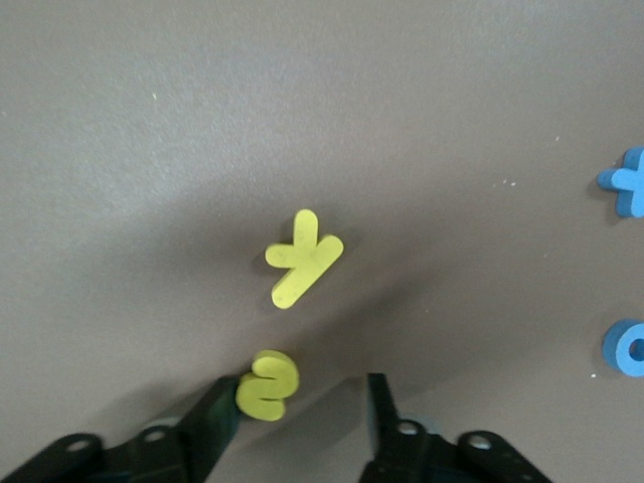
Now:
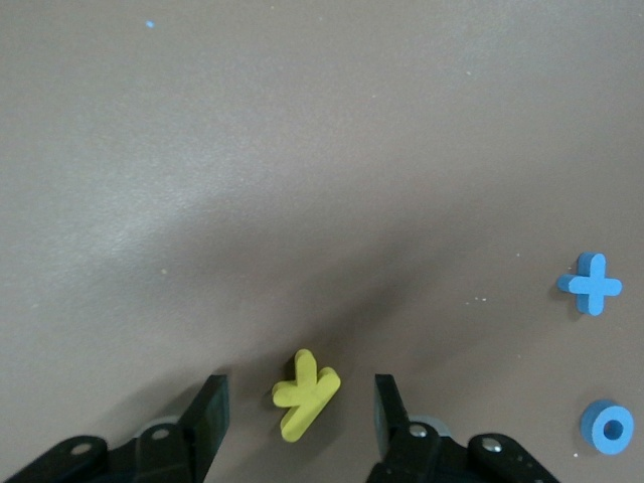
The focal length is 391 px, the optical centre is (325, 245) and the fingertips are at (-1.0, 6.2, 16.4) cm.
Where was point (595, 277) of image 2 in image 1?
[642, 172]
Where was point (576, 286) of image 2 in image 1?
[620, 180]
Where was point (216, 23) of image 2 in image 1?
out of view
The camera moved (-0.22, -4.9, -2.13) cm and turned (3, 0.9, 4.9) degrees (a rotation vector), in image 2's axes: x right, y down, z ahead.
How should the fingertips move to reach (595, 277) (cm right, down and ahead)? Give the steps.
Match in image 1: (642, 172)
Lens distortion: small
With the camera's turn undone = (642, 172) rotated by (-3, -0.9, -4.9) degrees = (623, 168)
Parallax in y = 168 - 277 = -109 px
Pixels from centre = 168 - 245 = -77 px
Depth = (focal length × move down - pixels from centre × move ahead) / parallax = (391 × (-4.9) - (-77) × (-2.13)) / (-109) = (-1915.9 - 164.01) / (-109) = -2079.91 / (-109) = 19.1 cm
Right of the camera = (x - centre x) × depth / focal length = (595 - 325) × 19.1 / 391 = 13.2 cm
Down from the camera = (y - centre y) × depth / focal length = (277 - 245) × 19.1 / 391 = 1.6 cm
Offset = (right, down, depth) - fingertips = (13.2, 1.6, 19.1) - (-1.0, 6.2, 16.4) = (14.2, -4.6, 2.7) cm
Would the fingertips close on that exact spot? no
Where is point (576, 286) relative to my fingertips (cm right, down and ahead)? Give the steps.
Match in image 1: (620, 180)
Lens distortion: small
With the camera's turn undone = (620, 180) rotated by (-3, -0.9, -4.9) degrees = (602, 177)
Parallax in y = 177 - 286 = -109 px
Pixels from centre = 177 - 245 = -68 px
Depth = (focal length × move down - pixels from centre × move ahead) / parallax = (391 × (-4.9) - (-68) × (-2.13)) / (-109) = (-1915.9 - 144.84) / (-109) = -2060.74 / (-109) = 18.9 cm
Right of the camera ≈ 12.3 cm
Down from the camera ≈ 2.0 cm
Offset = (right, down, depth) - fingertips = (12.3, 2.0, 18.9) - (-1.0, 6.2, 16.4) = (13.3, -4.2, 2.5) cm
Would the fingertips close on that exact spot? no
